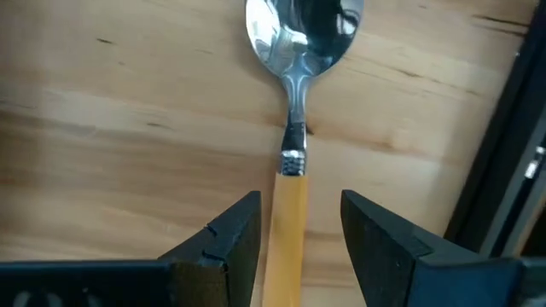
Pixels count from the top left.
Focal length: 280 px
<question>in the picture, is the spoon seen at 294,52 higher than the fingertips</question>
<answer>yes</answer>
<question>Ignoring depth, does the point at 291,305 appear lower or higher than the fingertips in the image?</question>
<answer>lower</answer>
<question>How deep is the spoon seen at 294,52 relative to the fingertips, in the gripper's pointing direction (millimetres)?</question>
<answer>16 millimetres</answer>
